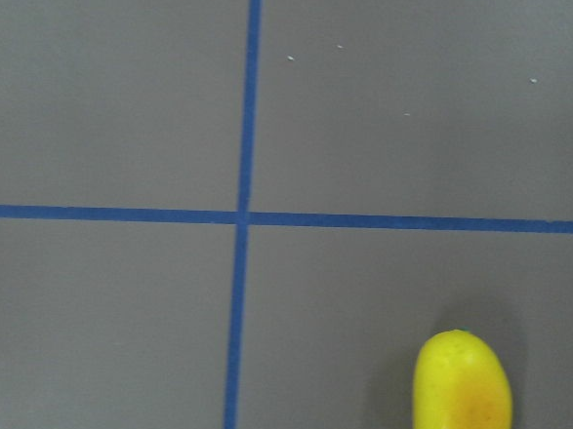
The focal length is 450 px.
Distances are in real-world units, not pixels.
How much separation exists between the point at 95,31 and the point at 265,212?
19.0cm

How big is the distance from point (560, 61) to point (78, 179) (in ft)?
1.235

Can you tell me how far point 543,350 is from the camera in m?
0.339

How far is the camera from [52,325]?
33.4 centimetres

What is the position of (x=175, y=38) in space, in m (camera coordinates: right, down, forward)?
(-0.085, -0.135, 0.345)

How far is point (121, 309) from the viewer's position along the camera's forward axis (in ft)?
1.101

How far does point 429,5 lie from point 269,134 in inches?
6.19

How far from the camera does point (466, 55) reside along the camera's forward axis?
1.138 ft

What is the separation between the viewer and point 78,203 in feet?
1.110

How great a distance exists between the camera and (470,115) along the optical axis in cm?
34.5

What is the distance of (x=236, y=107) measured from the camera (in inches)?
13.49

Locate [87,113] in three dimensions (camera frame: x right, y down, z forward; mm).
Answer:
(-151, -77, 341)

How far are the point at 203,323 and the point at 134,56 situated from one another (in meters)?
0.209

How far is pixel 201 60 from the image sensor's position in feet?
1.129

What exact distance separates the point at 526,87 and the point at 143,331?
342mm

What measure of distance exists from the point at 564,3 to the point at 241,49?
0.251 m

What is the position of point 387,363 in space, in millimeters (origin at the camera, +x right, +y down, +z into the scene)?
(74, 110, 337)

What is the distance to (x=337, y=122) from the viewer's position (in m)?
0.343
